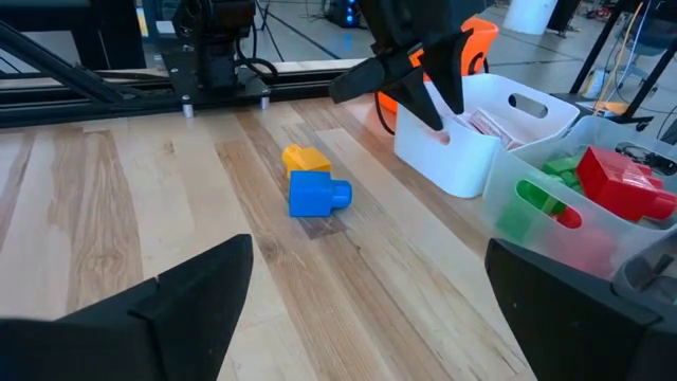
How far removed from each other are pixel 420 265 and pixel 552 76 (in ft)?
13.42

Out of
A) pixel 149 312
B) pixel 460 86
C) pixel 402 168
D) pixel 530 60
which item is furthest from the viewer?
pixel 530 60

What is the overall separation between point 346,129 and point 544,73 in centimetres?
398.7

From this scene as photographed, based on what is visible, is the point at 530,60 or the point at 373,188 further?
the point at 530,60

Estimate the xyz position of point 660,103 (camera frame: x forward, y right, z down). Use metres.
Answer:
(2.906, 2.737, -0.753)

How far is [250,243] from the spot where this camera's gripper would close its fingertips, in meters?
0.04

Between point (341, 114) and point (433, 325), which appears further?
point (341, 114)

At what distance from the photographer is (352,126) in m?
0.49

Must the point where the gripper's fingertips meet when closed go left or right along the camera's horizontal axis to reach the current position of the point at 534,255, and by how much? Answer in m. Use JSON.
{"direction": "right", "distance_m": 0.041}

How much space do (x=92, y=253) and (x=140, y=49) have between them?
695 millimetres

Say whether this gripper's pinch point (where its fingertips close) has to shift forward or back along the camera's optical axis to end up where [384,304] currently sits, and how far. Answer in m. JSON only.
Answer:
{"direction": "forward", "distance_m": 0.149}

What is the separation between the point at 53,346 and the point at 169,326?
0.02 metres

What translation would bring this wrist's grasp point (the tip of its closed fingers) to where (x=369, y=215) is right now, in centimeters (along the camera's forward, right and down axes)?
(22.9, 2.0, 0.5)

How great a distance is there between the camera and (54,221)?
286mm

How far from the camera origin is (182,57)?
558mm

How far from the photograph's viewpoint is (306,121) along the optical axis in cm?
48.8

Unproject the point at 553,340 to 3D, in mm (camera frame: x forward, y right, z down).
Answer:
(78, 49, 34)

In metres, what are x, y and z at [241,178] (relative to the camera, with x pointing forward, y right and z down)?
(0.363, -0.102, -0.014)

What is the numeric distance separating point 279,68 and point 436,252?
47.6 cm

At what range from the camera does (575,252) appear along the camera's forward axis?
0.27 metres

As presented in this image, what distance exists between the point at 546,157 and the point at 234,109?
40.9 centimetres

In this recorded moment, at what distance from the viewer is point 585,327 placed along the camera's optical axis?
6.9 cm

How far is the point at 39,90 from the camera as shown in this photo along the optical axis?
426 mm

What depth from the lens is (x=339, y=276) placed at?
0.897 ft

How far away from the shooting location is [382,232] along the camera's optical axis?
0.32m

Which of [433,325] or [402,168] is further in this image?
[402,168]

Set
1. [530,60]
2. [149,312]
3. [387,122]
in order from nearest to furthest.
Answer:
[149,312] < [387,122] < [530,60]
